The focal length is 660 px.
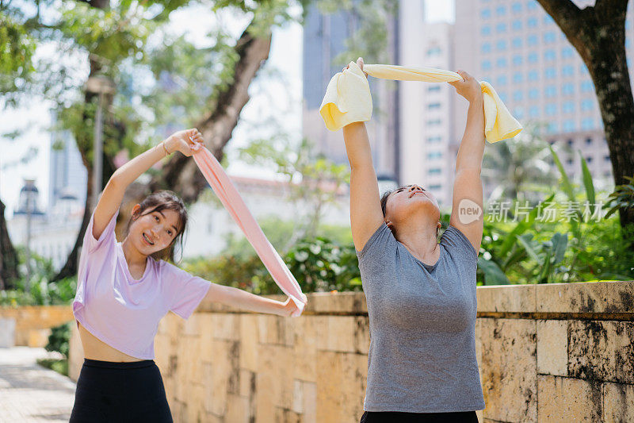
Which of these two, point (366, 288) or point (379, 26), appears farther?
point (379, 26)

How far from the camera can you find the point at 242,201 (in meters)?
3.78

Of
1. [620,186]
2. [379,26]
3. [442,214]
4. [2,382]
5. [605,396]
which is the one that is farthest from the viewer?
[379,26]

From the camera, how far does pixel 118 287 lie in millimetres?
3145

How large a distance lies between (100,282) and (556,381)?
2154 millimetres

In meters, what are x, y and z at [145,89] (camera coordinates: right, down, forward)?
(-4.26, -3.03, 16.42)

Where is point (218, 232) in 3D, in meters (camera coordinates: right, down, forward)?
(-9.01, 1.95, 60.44)

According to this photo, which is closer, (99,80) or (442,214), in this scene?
(442,214)

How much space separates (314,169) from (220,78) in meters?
4.99

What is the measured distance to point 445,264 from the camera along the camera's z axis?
7.47 feet

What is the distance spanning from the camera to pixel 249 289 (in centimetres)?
749

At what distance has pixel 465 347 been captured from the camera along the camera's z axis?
2207 millimetres

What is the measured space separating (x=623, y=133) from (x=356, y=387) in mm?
2506

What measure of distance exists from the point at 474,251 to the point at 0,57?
596 centimetres

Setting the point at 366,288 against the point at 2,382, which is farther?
the point at 2,382

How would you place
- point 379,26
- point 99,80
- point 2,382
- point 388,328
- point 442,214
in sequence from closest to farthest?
point 388,328 → point 442,214 → point 2,382 → point 99,80 → point 379,26

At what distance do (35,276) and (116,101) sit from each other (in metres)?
10.2

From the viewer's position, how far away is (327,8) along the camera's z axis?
17734mm

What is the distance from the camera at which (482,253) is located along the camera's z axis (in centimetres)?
468

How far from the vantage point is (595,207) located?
4.71m

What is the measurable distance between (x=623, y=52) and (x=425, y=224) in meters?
3.08

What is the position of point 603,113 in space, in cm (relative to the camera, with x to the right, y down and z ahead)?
(201, -68, 464)

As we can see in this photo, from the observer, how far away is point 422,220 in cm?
239
